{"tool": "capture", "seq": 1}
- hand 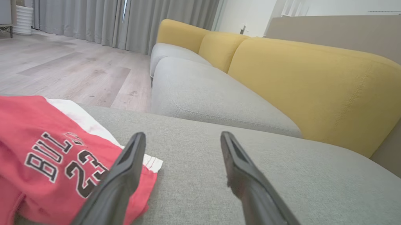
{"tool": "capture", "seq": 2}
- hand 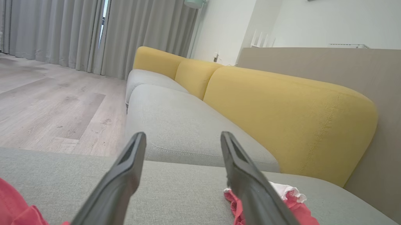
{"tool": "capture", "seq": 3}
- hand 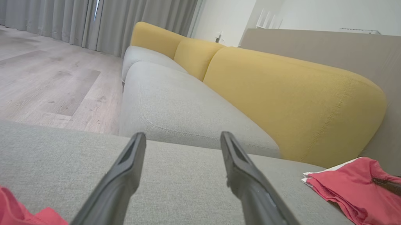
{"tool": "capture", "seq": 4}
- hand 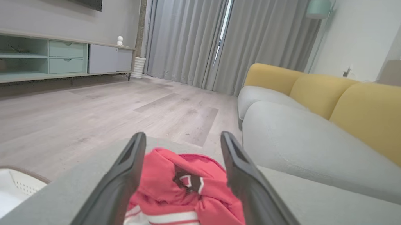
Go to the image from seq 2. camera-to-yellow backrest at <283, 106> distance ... 0.88 metres
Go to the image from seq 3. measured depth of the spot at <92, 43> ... 2.99 metres
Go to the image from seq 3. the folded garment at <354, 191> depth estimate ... 0.38 metres
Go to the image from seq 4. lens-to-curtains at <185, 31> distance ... 3.60 metres
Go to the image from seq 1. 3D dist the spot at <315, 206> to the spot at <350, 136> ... 0.63 metres
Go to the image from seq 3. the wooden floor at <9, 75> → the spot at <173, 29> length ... 2.63 metres
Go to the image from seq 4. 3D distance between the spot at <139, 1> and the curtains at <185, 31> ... 0.92 metres
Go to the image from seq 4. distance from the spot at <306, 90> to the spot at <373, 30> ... 0.75 metres
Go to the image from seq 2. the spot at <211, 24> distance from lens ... 2.77 metres
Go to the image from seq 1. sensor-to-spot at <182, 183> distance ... 0.24 metres
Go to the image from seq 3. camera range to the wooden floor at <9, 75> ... 1.16 metres
